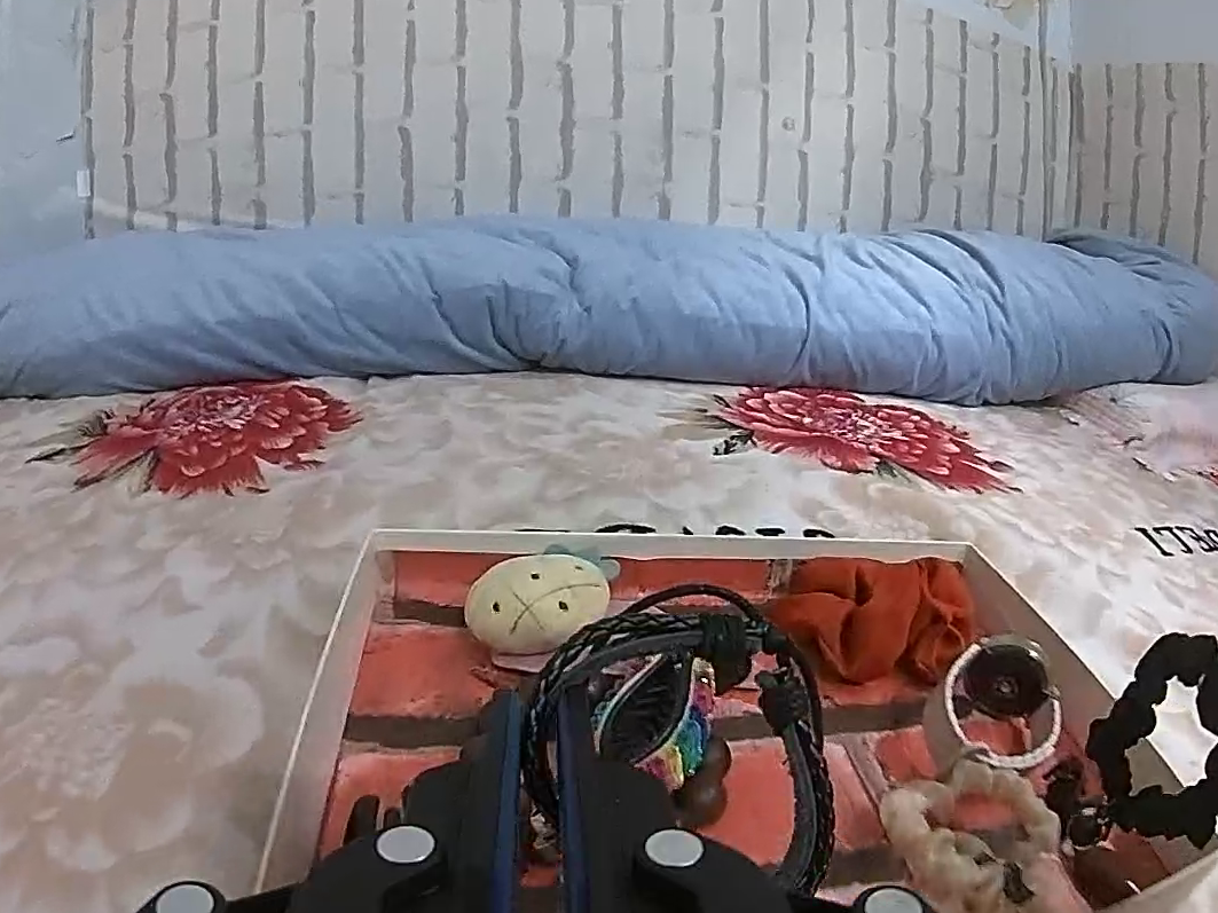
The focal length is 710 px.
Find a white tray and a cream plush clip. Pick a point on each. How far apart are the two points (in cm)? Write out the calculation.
White tray: pixel (309, 724), depth ≈ 21.8 cm
Cream plush clip: pixel (539, 598), depth ≈ 27.7 cm
Offset in the image plane ≈ 8.4 cm
Depth offset = 27.7 - 21.8 = 5.9 cm
Total distance = √(offset in the image plane² + depth offset²) = √(8.4² + 5.9²) = 10.3 cm
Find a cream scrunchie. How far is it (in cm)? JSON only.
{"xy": [963, 839], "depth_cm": 17.9}
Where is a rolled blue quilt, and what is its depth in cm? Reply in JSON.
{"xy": [539, 312], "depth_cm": 67.5}
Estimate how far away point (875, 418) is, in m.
0.640
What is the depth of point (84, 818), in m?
0.201
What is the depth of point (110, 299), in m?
0.647
